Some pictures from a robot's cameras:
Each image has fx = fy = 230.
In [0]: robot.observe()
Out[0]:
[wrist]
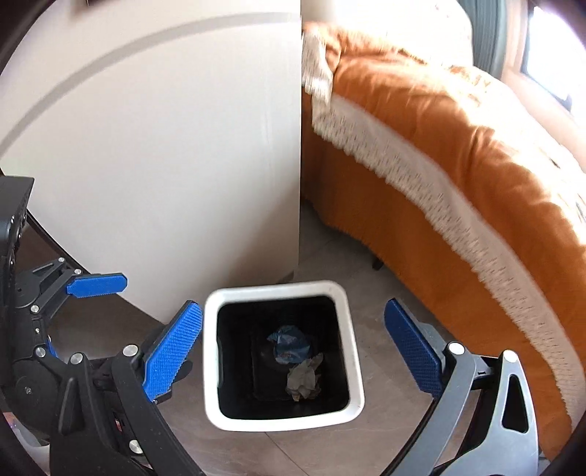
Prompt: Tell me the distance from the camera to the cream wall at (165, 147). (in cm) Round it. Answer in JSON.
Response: {"result_cm": 17}

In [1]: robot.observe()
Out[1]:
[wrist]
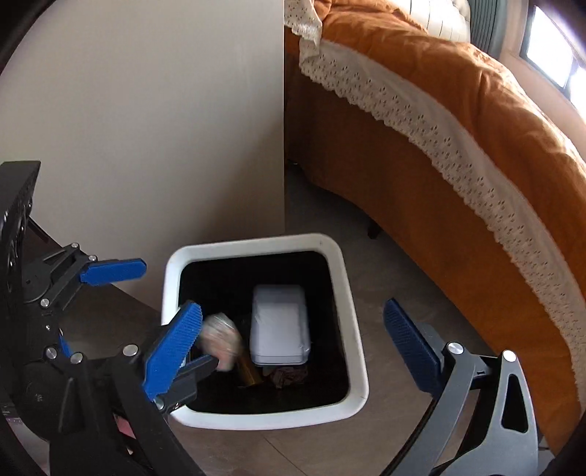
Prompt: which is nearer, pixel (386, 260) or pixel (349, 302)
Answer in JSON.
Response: {"result": "pixel (349, 302)"}

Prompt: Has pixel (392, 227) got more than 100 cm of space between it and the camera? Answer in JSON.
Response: {"result": false}

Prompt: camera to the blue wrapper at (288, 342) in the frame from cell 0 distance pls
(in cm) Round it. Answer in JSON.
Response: {"result_cm": 44}

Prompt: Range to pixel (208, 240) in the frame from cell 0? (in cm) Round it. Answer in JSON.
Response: {"result_cm": 30}

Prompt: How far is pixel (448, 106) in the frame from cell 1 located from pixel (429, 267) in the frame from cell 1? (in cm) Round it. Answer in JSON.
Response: {"result_cm": 32}

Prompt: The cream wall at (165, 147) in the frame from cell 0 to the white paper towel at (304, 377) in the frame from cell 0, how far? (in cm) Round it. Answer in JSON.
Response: {"result_cm": 48}

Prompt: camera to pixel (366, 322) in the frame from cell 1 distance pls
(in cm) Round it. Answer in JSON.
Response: {"result_cm": 49}

